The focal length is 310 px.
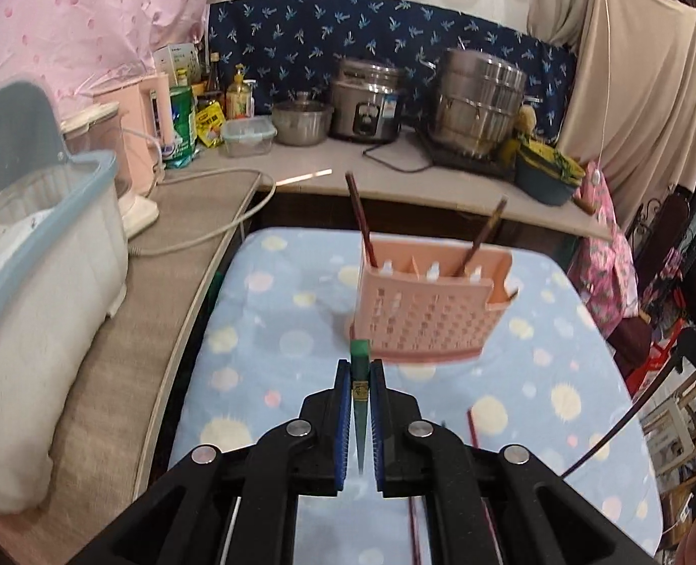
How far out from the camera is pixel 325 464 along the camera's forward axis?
0.065 metres

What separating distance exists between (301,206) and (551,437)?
2.488 feet

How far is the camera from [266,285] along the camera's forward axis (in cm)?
47.2

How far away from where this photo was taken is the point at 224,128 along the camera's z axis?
74.6 cm

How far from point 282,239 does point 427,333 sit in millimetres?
332

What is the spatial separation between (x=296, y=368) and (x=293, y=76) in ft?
3.581

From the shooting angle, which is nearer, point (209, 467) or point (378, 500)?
point (209, 467)

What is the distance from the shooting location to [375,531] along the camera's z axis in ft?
0.771

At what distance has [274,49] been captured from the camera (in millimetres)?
890

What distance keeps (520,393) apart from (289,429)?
0.398 meters

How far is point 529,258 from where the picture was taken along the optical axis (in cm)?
60.3

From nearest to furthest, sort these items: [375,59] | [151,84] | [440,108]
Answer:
[151,84] < [440,108] < [375,59]

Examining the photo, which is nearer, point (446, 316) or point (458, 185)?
point (446, 316)

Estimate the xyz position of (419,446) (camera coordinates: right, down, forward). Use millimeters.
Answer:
(17, 40, 67)

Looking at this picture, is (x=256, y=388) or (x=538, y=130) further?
(x=538, y=130)

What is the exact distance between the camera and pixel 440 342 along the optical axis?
0.367 metres

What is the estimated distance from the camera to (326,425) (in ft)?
0.259

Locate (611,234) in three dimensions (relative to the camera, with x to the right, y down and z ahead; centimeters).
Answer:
(95.7, -18.1, 81.8)

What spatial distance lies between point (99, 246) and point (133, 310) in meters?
0.110

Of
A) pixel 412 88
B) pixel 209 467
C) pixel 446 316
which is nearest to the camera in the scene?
pixel 209 467

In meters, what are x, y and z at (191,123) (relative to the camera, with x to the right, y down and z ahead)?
(-0.408, -0.411, 0.655)

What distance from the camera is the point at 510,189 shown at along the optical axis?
0.820m

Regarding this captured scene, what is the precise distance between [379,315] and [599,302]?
1070 mm
